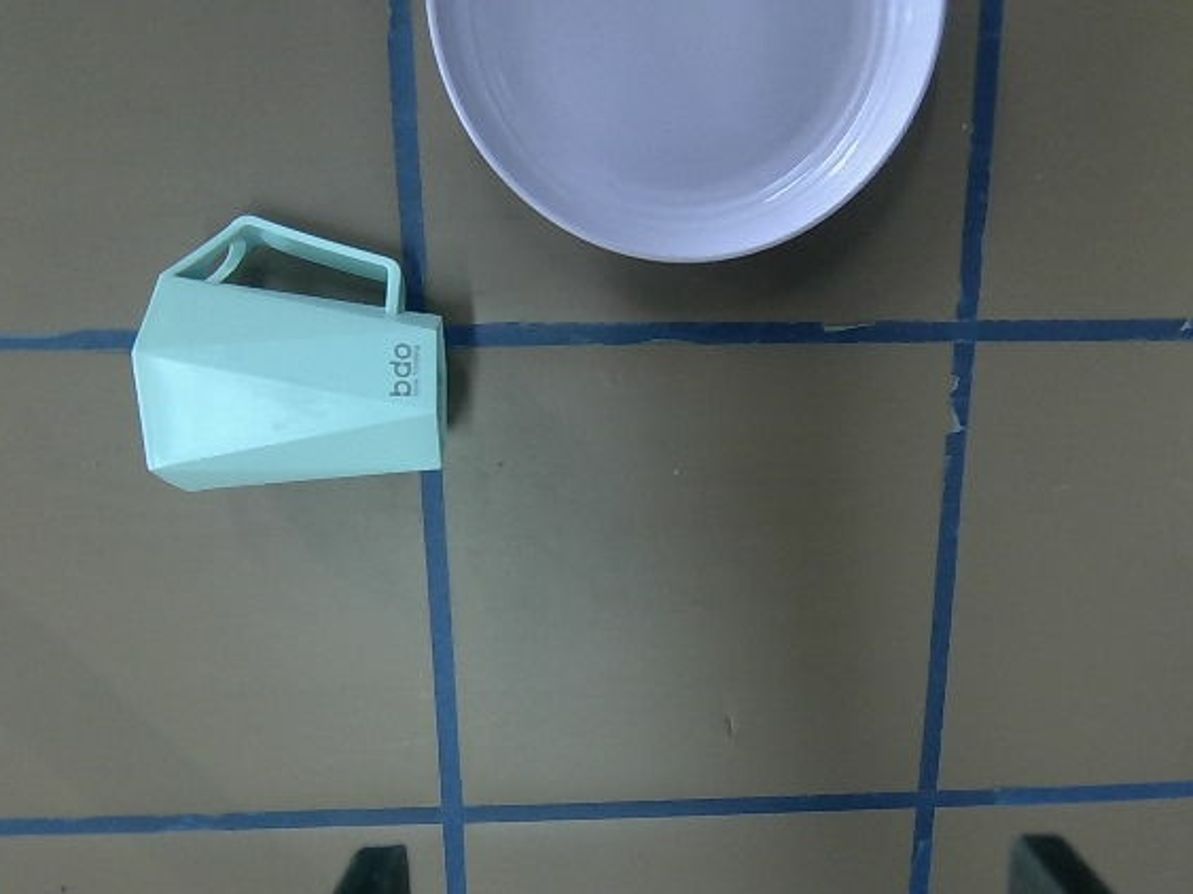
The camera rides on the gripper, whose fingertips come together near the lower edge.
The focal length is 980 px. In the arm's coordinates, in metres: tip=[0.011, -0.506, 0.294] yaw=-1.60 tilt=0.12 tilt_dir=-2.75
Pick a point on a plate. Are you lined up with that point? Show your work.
Plate: at (670, 128)
Where the gripper would land: (623, 491)
Offset right in the picture: about 0.022 m
Offset up in the picture: about 0.157 m
Picture right, in the arm's axes = (cos(yaw), sin(yaw)) = (cos(-1.60), sin(-1.60)) = (-0.029, -1.000)
Picture up, in the arm's axes = (-sin(yaw), cos(yaw)) = (1.000, -0.029)
Move = offset right * picture right + offset up * picture up = 0.022 * (-0.029, -1.000) + 0.157 * (1.000, -0.029) = (0.156, -0.027) m
New position = tip + move = (0.011, -0.506) + (0.156, -0.027) = (0.167, -0.533) m
Distance to move = sqrt(0.156^2 + (-0.027)^2) = 0.158 m
Lined up (within 0.02 m)? 0.158 >= 0.02, so no
